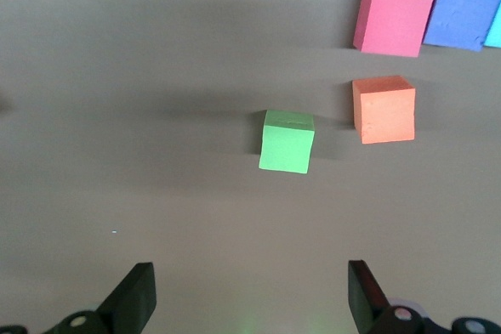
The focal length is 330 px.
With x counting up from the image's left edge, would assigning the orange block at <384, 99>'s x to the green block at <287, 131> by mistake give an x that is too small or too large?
Too large.
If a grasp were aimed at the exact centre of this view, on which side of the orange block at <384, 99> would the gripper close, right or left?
Left.
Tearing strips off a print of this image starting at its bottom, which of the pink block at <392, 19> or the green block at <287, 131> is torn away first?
The green block.
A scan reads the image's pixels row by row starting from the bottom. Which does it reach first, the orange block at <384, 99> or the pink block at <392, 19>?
The orange block.
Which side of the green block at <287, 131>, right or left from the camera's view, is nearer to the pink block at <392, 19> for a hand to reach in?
Right.
